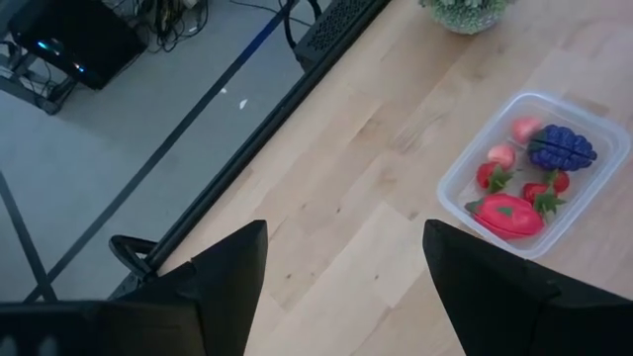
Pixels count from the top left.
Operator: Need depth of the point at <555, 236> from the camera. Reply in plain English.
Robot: The point at <555, 236> sits about 0.31 m away.
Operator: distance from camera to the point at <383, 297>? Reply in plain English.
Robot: Around 0.39 m.
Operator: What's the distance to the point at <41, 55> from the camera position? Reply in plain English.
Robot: 1.88 m or so.
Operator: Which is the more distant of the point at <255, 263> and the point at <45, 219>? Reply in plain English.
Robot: The point at <45, 219>.
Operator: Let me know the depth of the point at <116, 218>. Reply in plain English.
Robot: The point at <116, 218> sits about 1.72 m away.
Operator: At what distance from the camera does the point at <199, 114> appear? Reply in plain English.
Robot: Around 1.77 m.
